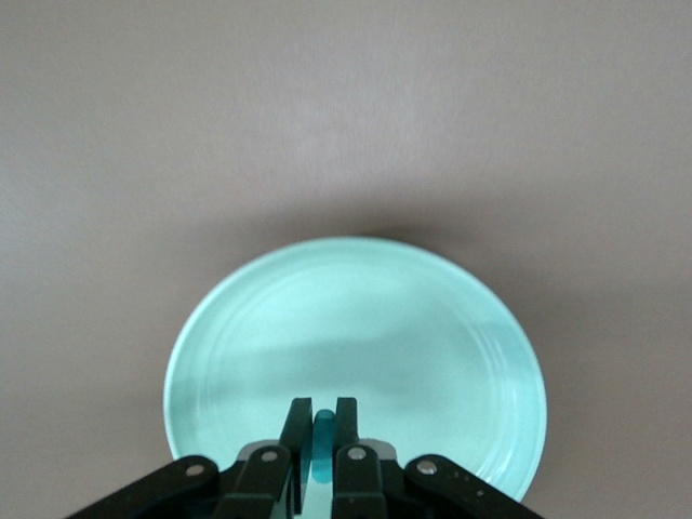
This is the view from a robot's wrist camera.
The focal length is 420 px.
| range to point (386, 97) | 21cm |
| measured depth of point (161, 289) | 24cm |
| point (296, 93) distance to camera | 21cm |
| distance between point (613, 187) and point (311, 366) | 19cm |
